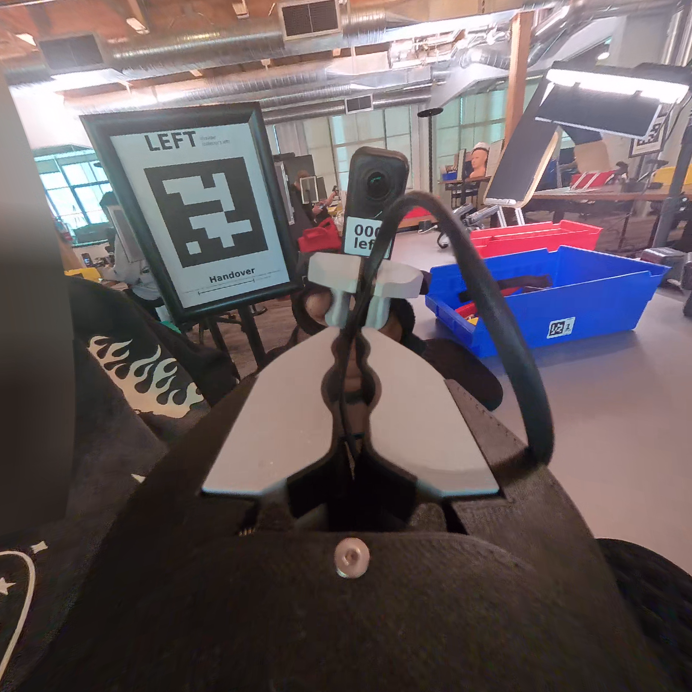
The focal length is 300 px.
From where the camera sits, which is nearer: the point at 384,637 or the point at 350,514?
the point at 384,637

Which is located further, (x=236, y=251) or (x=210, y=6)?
(x=210, y=6)

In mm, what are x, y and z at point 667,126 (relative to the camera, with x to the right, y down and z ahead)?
(2947, -2006, 2753)

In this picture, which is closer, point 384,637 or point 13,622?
point 384,637

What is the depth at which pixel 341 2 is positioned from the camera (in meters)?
3.531

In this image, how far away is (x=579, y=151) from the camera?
2.404 metres

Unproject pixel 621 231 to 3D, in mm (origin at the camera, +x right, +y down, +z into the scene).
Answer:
(2967, -1224, 3231)

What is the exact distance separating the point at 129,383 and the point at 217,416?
0.298 meters

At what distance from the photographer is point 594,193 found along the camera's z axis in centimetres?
213.2

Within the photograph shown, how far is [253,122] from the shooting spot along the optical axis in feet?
1.636

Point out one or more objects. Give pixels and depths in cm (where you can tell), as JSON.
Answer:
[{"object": "blue bin", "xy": [522, 318]}, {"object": "black cable", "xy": [475, 262]}, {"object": "red bin", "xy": [537, 234]}, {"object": "dark flame-print sleeve", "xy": [146, 370], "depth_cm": 32.6}]

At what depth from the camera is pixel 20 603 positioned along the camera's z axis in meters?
0.171

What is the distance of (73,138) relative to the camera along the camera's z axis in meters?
4.767

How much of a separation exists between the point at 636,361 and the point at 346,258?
49.4 centimetres

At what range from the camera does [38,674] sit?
4.1 cm

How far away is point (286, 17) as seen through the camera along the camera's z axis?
3.409 meters

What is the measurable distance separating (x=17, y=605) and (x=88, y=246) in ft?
15.171

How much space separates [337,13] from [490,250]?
4320 millimetres
